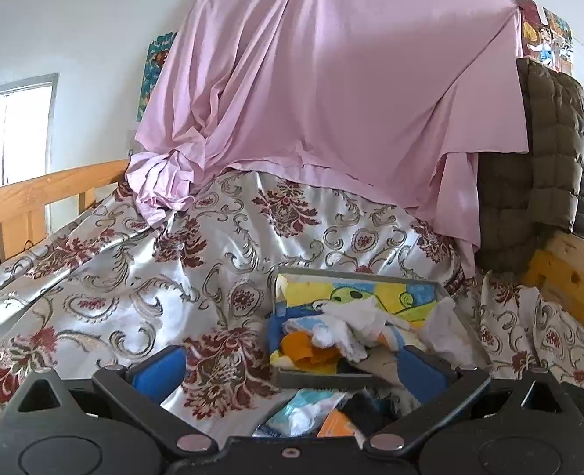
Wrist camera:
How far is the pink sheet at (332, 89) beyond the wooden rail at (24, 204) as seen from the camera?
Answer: 60.3 cm
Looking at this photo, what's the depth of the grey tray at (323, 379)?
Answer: 39.3 cm
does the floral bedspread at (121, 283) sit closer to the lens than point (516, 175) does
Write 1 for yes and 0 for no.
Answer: 1
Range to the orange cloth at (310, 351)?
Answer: 41.0 cm
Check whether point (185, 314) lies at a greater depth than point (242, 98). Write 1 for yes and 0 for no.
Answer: 0
